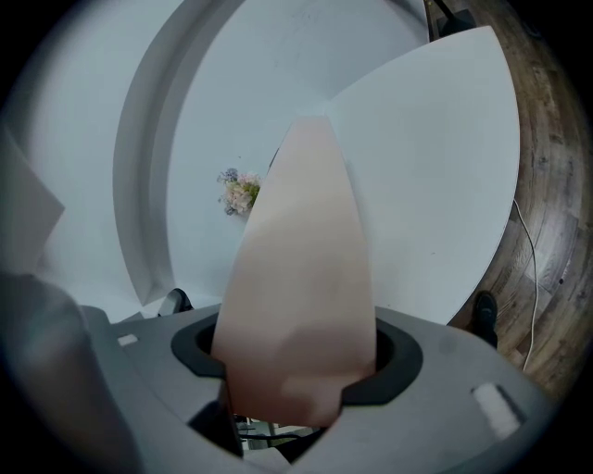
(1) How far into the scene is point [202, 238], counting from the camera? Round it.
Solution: Its depth is about 59 cm.
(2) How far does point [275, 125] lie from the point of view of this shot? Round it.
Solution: It's 47 cm away.
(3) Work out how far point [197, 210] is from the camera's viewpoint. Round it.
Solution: 53 cm from the camera.
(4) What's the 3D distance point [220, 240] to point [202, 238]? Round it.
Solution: Looks like 9 cm.
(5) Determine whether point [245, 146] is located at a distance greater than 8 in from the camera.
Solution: Yes
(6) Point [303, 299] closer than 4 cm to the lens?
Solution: No
